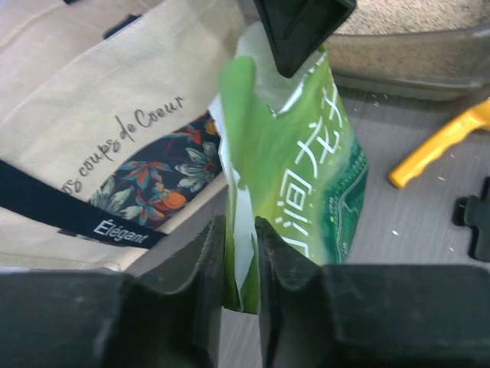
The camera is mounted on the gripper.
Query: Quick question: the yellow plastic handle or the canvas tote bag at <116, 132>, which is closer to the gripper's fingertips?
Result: the canvas tote bag
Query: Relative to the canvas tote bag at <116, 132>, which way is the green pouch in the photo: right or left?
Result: right
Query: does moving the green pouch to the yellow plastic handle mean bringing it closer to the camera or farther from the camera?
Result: farther
